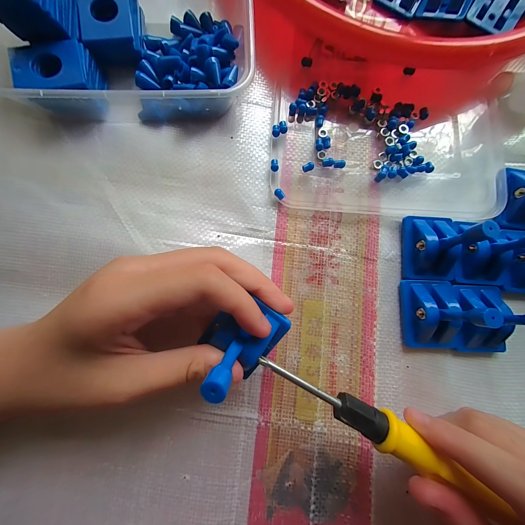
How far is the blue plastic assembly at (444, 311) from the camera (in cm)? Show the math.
Endpoints: (400, 317), (514, 326)
Actual size: about 6.8 cm
Apparent size = sqrt((514 - 400)^2 + (326 - 317)^2) = 114 px
Focal length: about 220 px
Depth = focal length * actual size / apparent size = 220 * 6.8 / 114 = 13.1 cm
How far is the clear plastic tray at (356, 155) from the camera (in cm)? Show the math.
Endpoints: (270, 146), (505, 165)
Actual size: about 17.1 cm
Apparent size = sqrt((505 - 270)^2 + (165 - 146)^2) = 236 px
Depth = focal length * actual size / apparent size = 220 * 17.1 / 236 = 15.9 cm
